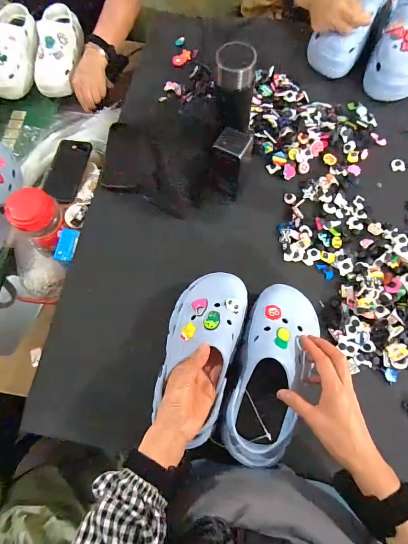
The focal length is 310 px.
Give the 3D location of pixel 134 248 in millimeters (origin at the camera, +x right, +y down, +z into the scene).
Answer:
(-143, -49, 645)

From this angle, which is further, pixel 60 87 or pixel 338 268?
pixel 60 87

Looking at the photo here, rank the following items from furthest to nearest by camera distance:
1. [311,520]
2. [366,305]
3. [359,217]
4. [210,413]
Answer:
[359,217] > [366,305] > [210,413] > [311,520]

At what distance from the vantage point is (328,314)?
525 millimetres

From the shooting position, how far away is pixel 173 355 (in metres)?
0.449

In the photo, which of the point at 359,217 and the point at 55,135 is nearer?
the point at 359,217

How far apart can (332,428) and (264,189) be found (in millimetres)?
432

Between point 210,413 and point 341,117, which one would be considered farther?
point 341,117

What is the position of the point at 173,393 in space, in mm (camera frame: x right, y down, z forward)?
(-38, 151, 387)

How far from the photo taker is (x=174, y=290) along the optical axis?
2.069ft

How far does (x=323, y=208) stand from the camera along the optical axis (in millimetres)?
591

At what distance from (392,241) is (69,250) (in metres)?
0.592

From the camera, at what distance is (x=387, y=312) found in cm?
50.1

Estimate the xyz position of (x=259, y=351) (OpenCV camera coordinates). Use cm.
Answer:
(7.5, 10.9, 42.7)

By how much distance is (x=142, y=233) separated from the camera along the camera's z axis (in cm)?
64.6

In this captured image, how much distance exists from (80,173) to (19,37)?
0.432m

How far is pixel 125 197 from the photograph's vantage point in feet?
2.084

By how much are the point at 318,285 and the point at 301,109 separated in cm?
37.1

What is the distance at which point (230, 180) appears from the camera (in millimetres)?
631

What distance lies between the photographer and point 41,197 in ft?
1.927

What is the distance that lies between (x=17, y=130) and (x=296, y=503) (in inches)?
38.08

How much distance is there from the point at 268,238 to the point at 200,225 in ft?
0.453

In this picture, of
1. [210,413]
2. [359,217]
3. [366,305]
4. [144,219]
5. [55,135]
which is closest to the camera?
[210,413]
